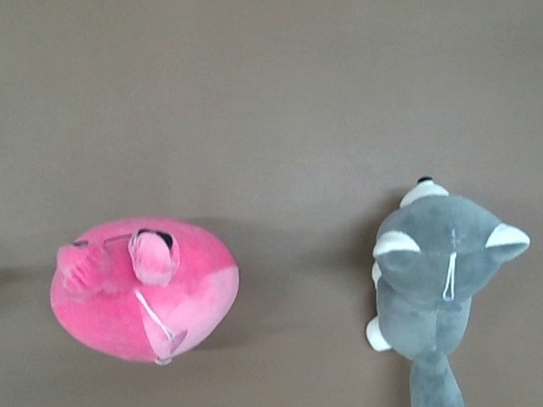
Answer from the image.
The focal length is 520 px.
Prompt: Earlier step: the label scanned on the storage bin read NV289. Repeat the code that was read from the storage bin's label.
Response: The storage bin's label read NV289.

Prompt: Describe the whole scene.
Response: A plain brownish-grey surface holds two soft toys seen from above. A rounded pink one is on the left, and a grey one with white-tipped ears and a tail is on the right. Both have thin white loops attached, and soft shadows fall on the surface around them.

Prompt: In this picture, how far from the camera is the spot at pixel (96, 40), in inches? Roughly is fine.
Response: 25 in

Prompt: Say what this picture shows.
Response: Two plush toys, one pink and one grey and white, lie on a plain brownish surface.

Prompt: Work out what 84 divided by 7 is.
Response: 84 divided by 7 is 12.

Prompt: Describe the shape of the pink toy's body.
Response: It is a rounded oval, a bit like an egg.

